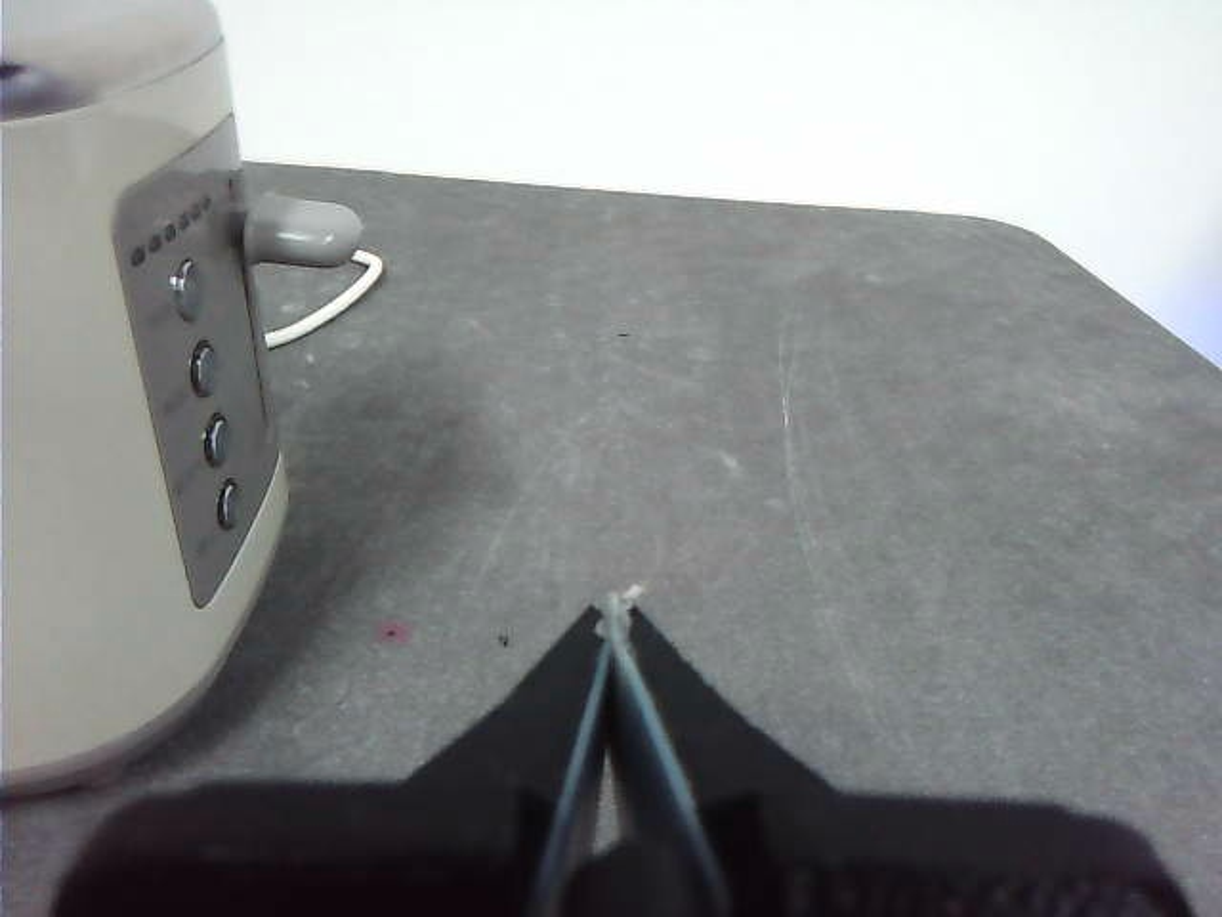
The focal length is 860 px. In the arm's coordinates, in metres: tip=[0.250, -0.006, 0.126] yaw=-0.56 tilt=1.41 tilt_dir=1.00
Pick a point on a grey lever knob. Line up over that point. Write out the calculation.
Grey lever knob: at (304, 232)
Spot straight below the gripper: below the picture
Gap right in the picture: about -0.092 m
Gap up in the picture: about 0.138 m
Picture right, in the arm's axes = (cos(yaw), sin(yaw)) = (cos(-0.56), sin(-0.56)) = (0.847, -0.531)
Picture up, in the arm's axes = (-sin(yaw), cos(yaw)) = (0.531, 0.847)
Move = gap right * picture right + gap up * picture up = -0.092 * (0.847, -0.531) + 0.138 * (0.531, 0.847) = (-0.005, 0.166) m
Target = tip + move = (0.250, -0.006) + (-0.005, 0.166) = (0.245, 0.160) m
Distance to move = sqrt((-0.005)^2 + 0.166^2) = 0.166 m
Already lined up (within 0.02 m)? 0.166 >= 0.02, so no
